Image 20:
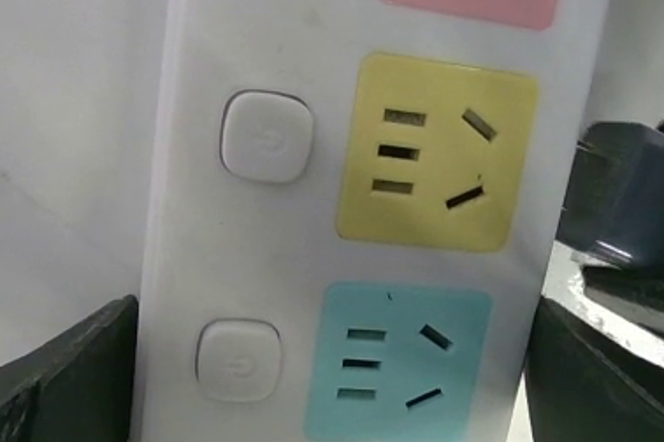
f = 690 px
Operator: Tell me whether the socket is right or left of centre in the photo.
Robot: right
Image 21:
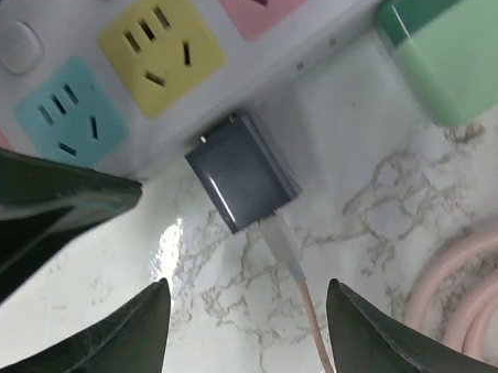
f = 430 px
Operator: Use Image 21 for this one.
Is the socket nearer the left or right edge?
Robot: left
